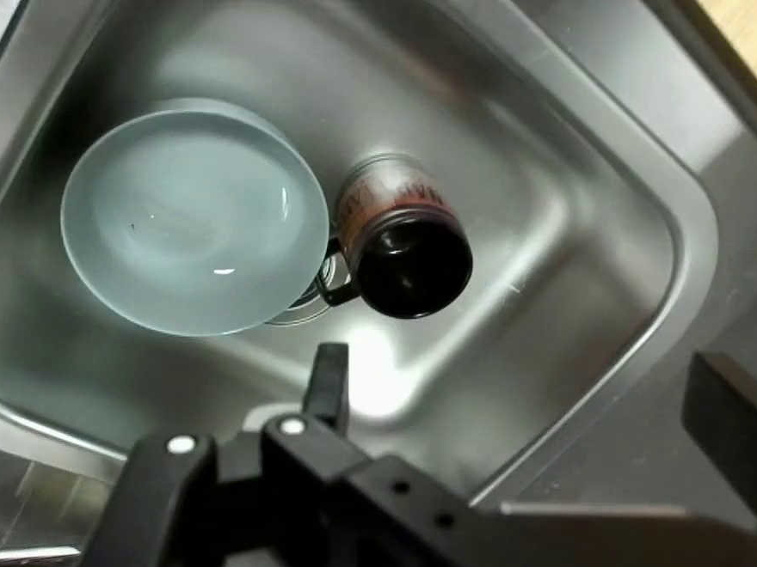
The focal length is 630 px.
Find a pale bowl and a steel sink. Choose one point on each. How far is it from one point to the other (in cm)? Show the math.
Pale bowl: pixel (192, 224), depth ≈ 50.5 cm
Steel sink: pixel (598, 249), depth ≈ 53.0 cm
Gap in the image plane ≈ 33.4 cm
Depth gap = 53.0 - 50.5 = 2.5 cm
Straight-line distance = √(gap in the image plane² + depth gap²) = √(33.4² + 2.5²) = 33.5 cm
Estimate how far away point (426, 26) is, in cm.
45.7
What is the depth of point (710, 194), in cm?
42.2
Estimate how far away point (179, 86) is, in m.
0.45
